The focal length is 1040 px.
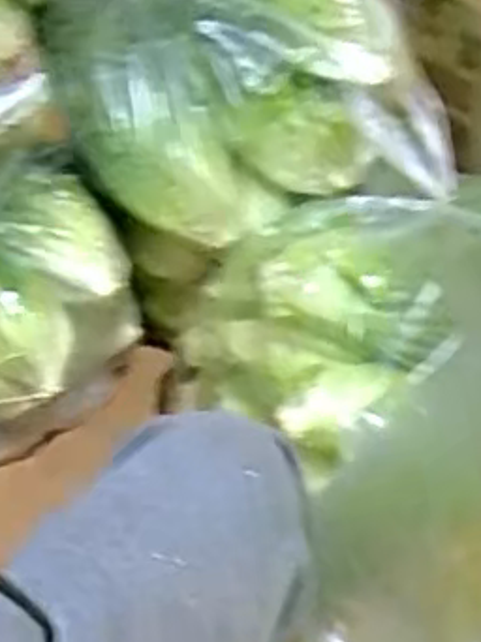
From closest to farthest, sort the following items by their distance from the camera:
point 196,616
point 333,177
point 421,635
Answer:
1. point 196,616
2. point 421,635
3. point 333,177

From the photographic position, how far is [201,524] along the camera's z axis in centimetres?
44.9

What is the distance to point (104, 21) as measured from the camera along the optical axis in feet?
3.36

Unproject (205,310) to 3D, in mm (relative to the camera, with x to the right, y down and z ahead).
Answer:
(-32, -9, 957)

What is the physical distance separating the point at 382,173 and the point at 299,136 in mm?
85

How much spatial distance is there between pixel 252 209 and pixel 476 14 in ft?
1.11

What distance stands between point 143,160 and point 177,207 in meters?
0.05

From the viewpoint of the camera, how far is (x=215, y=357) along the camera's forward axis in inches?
38.27

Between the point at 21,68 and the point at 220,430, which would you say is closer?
the point at 220,430

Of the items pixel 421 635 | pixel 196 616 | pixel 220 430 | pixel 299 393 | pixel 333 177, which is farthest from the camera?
pixel 333 177

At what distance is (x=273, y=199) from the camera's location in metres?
0.96

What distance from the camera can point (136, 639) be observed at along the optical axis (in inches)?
16.84

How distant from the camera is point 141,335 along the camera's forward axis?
1.11 m

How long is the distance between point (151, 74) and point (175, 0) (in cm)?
6.9

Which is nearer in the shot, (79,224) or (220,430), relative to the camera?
(220,430)

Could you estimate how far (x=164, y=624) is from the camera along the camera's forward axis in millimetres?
429

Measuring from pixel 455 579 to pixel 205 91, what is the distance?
0.51 metres

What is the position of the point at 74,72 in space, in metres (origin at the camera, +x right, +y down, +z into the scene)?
(-0.153, -0.229, 0.981)

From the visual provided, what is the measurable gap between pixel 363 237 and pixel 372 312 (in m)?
0.09

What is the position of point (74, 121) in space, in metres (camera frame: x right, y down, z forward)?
(-0.159, -0.190, 1.014)

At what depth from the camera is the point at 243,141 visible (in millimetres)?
978

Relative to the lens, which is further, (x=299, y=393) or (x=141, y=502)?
(x=299, y=393)

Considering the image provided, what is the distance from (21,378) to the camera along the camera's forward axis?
0.94 metres
